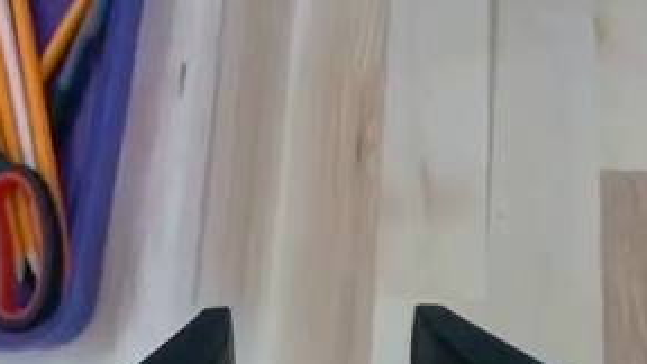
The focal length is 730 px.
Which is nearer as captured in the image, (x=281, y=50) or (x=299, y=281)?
(x=299, y=281)

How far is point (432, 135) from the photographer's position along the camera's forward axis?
1.039 ft

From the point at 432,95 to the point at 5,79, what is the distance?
0.192 m

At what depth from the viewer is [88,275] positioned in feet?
0.966

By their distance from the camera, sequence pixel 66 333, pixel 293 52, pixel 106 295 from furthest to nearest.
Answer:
pixel 293 52 > pixel 106 295 > pixel 66 333

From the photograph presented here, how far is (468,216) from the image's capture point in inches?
11.99

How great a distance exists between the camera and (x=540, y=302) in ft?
0.955

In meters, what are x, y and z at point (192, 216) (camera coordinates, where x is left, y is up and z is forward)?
(0.058, -0.015, 0.317)

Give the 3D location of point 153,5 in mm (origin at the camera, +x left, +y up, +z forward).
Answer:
(83, 85, 351)

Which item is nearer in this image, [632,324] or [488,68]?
[632,324]

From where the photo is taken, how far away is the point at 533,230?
30.0cm

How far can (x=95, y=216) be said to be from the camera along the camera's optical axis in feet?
0.992

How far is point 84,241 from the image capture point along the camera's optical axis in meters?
0.293

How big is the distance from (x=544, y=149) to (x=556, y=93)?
0.026 meters

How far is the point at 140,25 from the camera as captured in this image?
0.342 m

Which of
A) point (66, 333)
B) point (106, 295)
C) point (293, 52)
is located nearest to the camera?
point (66, 333)

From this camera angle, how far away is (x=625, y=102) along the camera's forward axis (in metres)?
0.312

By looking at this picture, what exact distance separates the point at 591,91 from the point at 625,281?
0.081 meters

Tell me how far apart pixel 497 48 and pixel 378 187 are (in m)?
0.081

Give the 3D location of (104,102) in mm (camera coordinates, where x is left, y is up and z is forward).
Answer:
(99, 36, 322)

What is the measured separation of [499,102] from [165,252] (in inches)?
6.20

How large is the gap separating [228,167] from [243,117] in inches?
0.95

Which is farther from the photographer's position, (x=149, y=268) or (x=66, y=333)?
(x=149, y=268)
